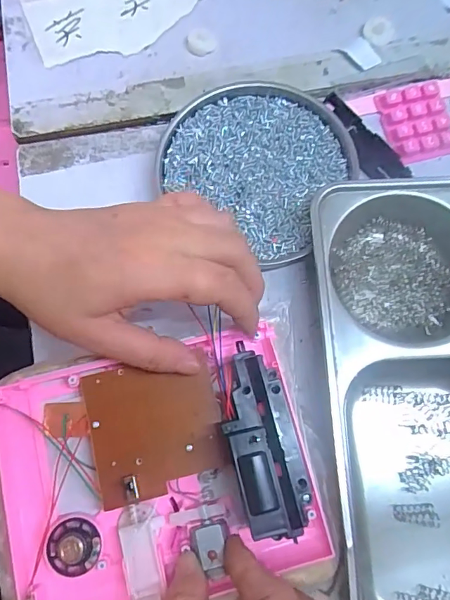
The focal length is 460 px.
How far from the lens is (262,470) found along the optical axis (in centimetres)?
22.2

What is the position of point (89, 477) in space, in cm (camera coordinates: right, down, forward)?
(-7.7, 10.0, 25.6)

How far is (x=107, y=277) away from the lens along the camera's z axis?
0.720 feet

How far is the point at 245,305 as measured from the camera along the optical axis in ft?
0.798

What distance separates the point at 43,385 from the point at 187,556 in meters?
0.123

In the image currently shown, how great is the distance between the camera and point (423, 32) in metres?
0.368

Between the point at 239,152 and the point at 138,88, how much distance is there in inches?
3.77

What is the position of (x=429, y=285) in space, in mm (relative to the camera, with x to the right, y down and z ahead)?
(137, -10, 310)

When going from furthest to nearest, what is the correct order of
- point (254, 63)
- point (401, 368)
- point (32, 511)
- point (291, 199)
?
point (254, 63)
point (291, 199)
point (401, 368)
point (32, 511)

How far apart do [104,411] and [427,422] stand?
201mm

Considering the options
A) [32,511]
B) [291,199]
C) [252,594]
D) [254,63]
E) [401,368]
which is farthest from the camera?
[254,63]

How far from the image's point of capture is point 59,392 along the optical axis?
267 mm

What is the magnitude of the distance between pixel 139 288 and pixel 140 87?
0.205m

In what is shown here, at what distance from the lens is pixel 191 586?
8.43 inches

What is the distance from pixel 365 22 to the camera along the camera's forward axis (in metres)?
0.366

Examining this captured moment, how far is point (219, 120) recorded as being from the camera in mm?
335

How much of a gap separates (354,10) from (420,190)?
0.176 m

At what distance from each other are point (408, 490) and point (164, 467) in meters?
0.153

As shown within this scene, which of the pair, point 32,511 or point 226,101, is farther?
point 226,101

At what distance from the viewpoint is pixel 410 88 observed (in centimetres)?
35.2

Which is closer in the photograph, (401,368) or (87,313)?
(87,313)

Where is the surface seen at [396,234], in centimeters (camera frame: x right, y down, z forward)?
(11.8, -4.5, 31.7)

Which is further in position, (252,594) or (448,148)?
(448,148)
